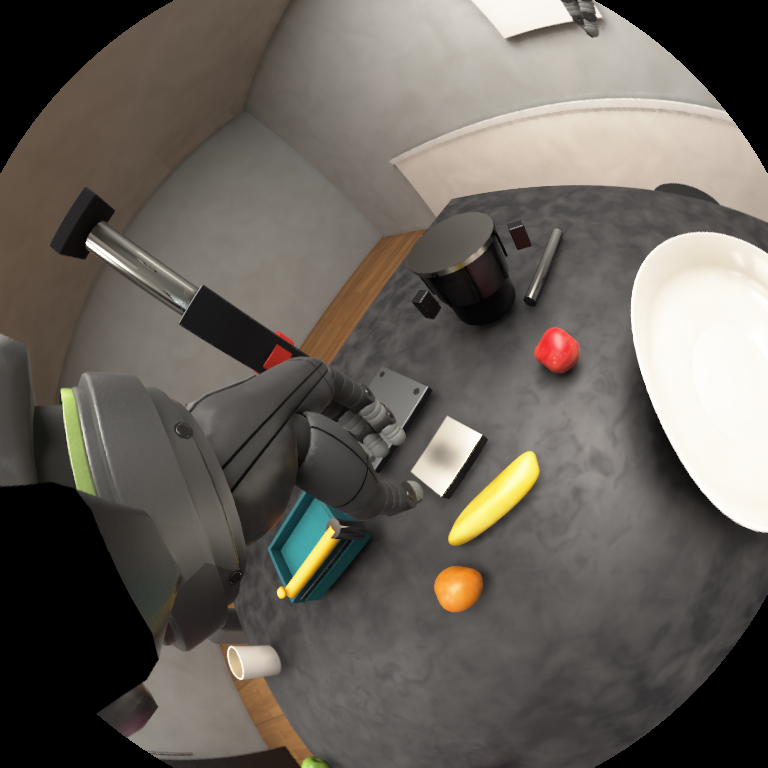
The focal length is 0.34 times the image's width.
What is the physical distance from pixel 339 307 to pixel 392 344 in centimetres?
277.4

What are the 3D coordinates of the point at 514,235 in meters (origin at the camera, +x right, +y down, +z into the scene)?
(0.168, -0.191, 0.273)

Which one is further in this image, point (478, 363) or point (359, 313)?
point (359, 313)

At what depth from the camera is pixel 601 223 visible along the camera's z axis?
30.2cm

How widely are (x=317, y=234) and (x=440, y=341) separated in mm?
3216

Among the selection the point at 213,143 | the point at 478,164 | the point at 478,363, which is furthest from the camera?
the point at 213,143

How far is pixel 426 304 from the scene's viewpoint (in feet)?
1.04

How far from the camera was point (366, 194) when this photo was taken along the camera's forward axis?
2623mm

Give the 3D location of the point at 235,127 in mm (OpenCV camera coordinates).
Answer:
(-1786, -3084, 1711)

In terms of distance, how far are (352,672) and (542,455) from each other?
1.388 ft

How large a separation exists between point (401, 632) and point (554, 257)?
0.60m

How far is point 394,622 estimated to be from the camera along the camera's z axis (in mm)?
248

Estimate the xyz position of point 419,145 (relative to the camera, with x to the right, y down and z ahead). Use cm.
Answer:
(30.4, -204.1, 159.2)

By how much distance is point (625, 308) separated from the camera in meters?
0.24

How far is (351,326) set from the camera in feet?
8.75

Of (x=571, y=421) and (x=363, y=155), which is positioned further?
(x=363, y=155)

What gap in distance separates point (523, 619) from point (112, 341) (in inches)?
144.77

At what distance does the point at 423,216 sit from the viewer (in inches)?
99.66

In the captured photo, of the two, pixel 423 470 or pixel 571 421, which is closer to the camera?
pixel 571 421

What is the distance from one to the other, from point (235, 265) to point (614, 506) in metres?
3.36

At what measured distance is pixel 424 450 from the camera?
0.33 metres

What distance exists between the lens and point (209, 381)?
2.72m

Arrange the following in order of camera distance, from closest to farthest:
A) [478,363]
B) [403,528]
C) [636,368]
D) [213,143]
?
[636,368] < [403,528] < [478,363] < [213,143]
